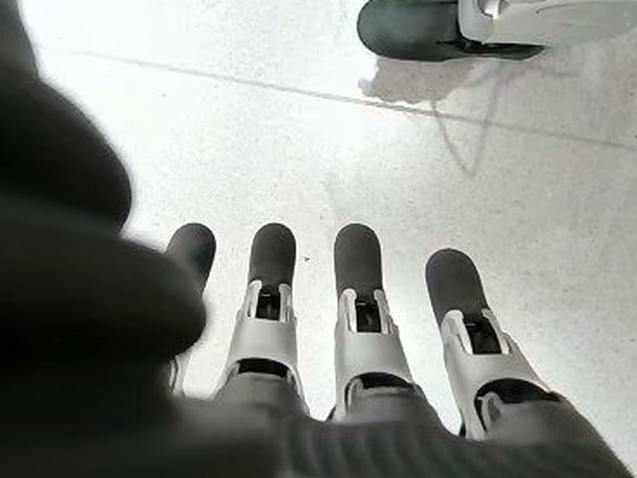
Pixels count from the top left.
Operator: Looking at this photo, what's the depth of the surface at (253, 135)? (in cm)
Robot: 56.7 cm.
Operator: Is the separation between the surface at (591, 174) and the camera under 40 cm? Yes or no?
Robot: No.
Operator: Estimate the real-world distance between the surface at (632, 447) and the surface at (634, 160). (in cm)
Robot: 29.0 cm.
